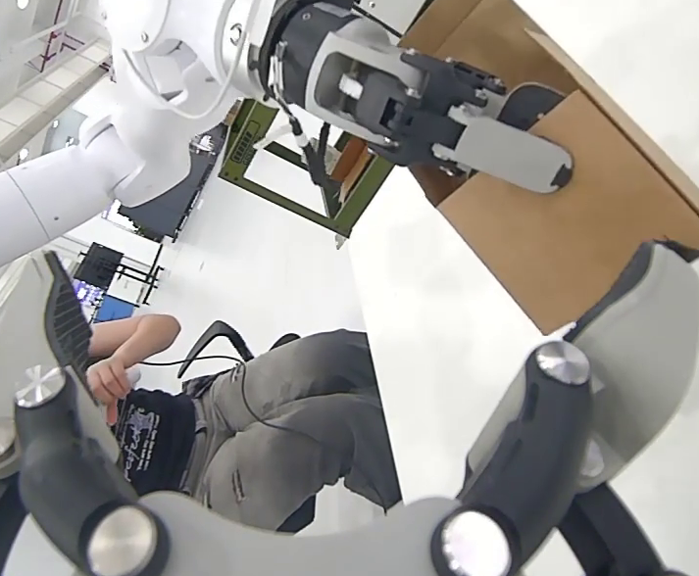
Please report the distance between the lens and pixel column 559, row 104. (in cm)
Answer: Approx. 18.2 cm.
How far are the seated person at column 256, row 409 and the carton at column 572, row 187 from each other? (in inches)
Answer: Approx. 35.7 in.
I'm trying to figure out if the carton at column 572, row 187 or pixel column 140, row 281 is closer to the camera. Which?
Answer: The carton at column 572, row 187.
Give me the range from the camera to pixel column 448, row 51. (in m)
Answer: Approx. 0.258 m.
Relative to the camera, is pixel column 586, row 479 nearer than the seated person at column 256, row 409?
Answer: Yep.
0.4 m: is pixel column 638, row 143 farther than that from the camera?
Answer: Nope.
